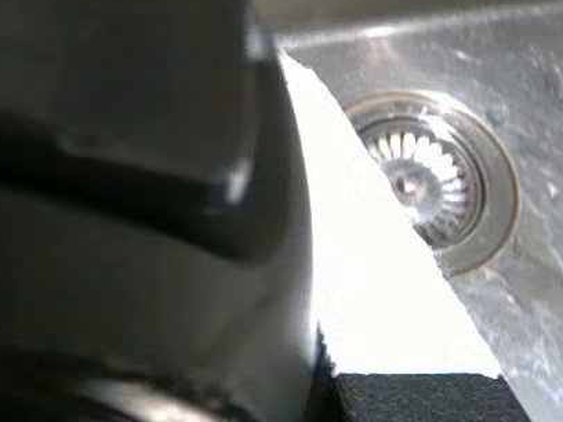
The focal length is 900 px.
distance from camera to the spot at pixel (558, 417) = 52.2cm
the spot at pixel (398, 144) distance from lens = 56.6cm
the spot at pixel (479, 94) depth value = 58.9cm
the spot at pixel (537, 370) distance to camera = 53.1cm
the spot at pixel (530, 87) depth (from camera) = 59.8cm
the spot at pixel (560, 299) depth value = 55.1cm
